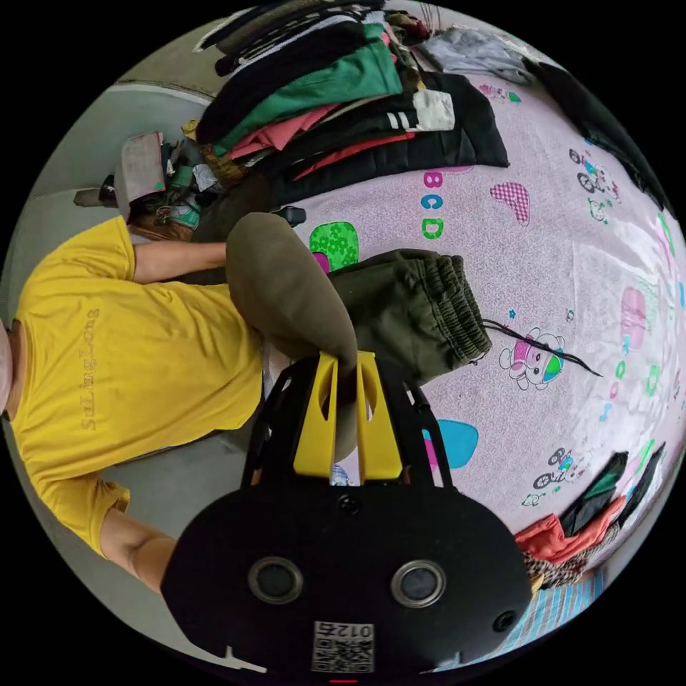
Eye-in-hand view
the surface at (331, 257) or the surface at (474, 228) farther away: surface at (331, 257)
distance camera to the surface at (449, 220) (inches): 13.5
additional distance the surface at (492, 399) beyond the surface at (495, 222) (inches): 2.9
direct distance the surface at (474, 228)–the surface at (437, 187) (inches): 5.1
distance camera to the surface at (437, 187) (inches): 13.3
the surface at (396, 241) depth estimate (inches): 15.8
